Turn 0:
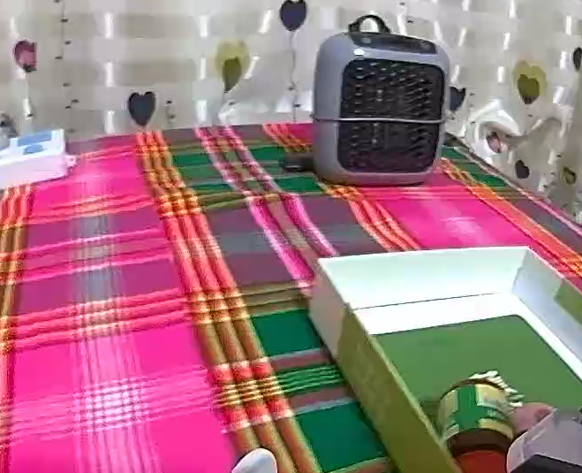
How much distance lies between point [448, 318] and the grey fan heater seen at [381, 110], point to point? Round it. ~20 centimetres.
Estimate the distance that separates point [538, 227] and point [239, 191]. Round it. ~26 centimetres.
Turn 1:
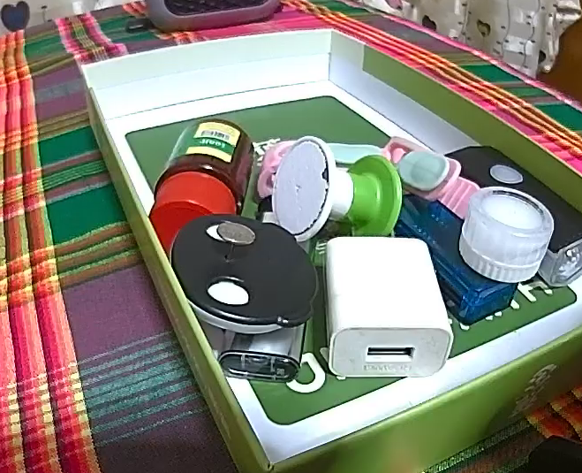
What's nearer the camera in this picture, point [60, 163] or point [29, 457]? Point [29, 457].
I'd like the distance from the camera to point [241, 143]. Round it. ~20 centimetres.
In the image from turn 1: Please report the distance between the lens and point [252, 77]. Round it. ~31 centimetres.
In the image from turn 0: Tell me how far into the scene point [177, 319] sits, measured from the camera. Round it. ~29 centimetres.
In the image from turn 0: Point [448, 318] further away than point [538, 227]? No.
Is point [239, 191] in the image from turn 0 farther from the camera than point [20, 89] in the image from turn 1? Yes.
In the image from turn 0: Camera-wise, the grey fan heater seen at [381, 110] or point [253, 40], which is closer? The grey fan heater seen at [381, 110].
